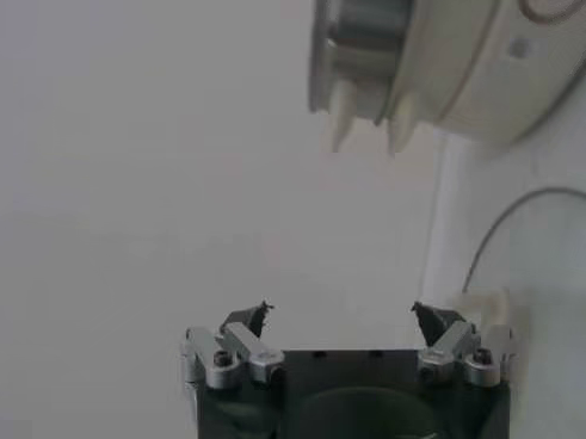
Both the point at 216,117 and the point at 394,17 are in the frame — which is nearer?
the point at 394,17

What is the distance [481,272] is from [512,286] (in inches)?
2.79

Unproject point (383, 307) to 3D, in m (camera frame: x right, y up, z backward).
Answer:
(0.149, -0.143, -0.633)

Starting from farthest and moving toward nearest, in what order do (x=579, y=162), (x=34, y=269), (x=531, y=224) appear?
(x=34, y=269)
(x=531, y=224)
(x=579, y=162)

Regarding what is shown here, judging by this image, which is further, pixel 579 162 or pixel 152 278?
pixel 152 278

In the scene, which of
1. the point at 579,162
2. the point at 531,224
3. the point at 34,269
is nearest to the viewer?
the point at 579,162

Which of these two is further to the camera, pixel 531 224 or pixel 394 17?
pixel 531 224

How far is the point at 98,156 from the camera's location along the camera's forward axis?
2.105ft

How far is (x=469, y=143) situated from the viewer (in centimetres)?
53.5

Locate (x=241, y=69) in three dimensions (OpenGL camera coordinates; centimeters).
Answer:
(-8.5, 25.0, -66.3)

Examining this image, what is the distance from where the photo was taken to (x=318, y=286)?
639mm

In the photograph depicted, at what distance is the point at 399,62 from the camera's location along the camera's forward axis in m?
0.304

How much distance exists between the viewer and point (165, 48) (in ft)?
2.175

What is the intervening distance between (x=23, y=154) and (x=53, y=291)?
21.9 cm

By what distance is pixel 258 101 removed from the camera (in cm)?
65.7

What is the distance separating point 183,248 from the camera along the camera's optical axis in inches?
24.96

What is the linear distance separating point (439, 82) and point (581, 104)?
11.1 cm

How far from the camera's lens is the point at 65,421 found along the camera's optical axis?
0.607m

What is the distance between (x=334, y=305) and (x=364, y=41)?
0.437 m

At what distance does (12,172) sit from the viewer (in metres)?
0.636

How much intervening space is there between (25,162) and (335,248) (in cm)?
50.5

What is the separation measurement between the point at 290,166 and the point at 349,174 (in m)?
0.097

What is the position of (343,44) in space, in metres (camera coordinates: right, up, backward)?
(0.040, 0.137, -0.307)
